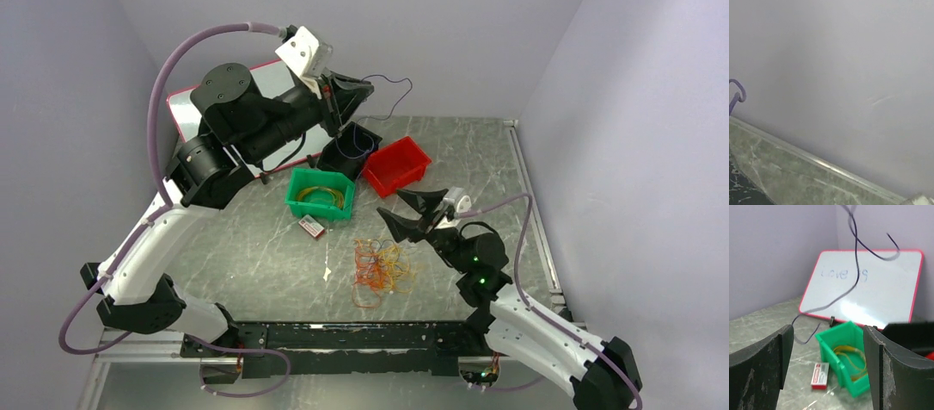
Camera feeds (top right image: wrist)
* **farther target (pixel <766, 50>, pixel <878, 20>):** Pixel <766, 50>
* **pixel <923, 96> depth:** 0.756 m
* **pixel <892, 132> camera depth:** 0.829 m
* **pixel <747, 10> distance from lens:** 0.804 m
